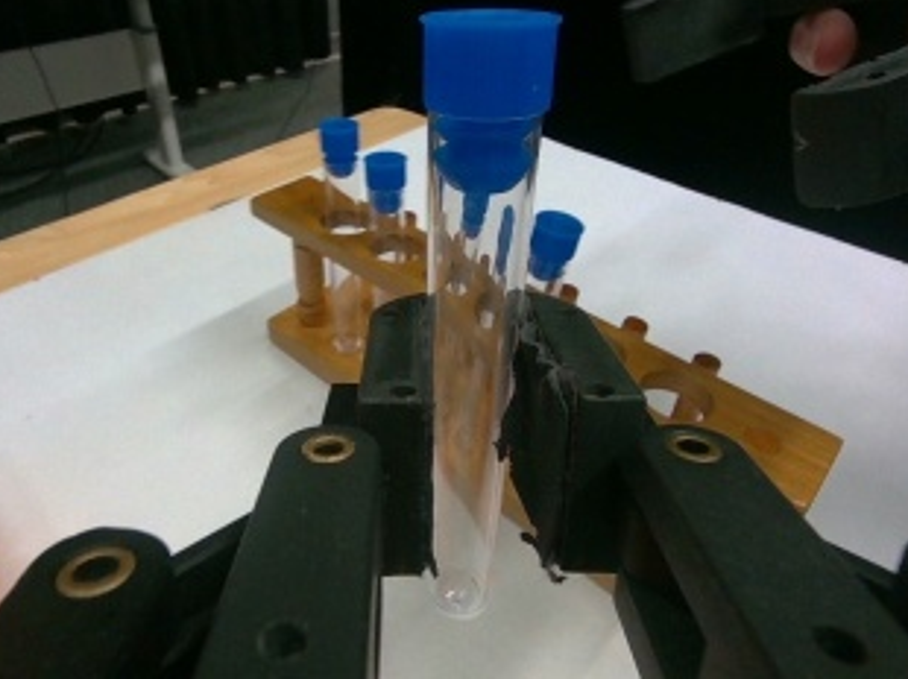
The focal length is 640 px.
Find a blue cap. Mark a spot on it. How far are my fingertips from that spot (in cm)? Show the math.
Where the fingertips would meet: at (467, 371), depth: about 11.4 cm
Blue cap: at (487, 57), depth: about 6.2 cm
Ahead = object depth - fingertip depth = 6.2 - 11.4 = -5.2 cm
Right of the fingertips: about -0.2 cm
Down from the fingertips: about -3.4 cm
Distance = sqrt(ahead^2 + right^2 + down^2) = sqrt((-5.2)^2 + (-0.2)^2 + (-3.4)^2) = 6.2 cm
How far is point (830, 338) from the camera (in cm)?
35.9
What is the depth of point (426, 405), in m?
0.076
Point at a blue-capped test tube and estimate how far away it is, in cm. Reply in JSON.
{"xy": [350, 299], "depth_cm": 29.9}
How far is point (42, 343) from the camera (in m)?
0.334
